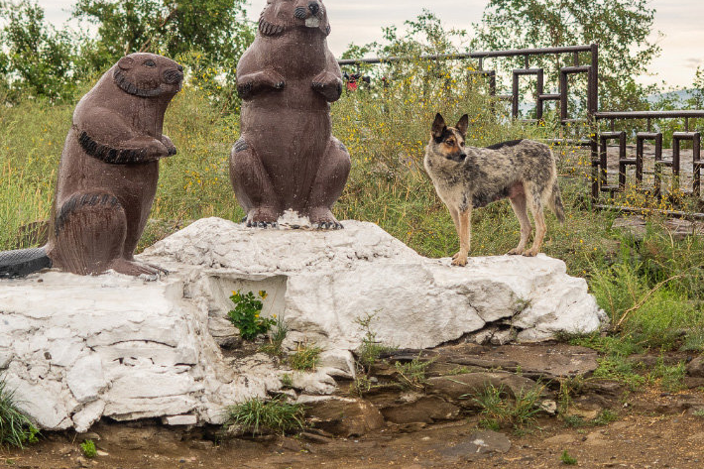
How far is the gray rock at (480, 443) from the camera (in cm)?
505.1
